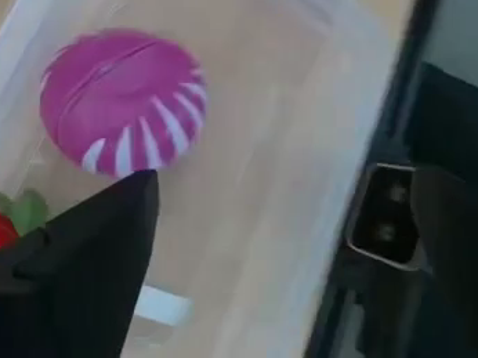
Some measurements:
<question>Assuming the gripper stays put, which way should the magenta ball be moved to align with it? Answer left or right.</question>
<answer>right</answer>
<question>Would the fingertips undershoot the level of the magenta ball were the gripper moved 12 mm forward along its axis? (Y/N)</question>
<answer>Y</answer>
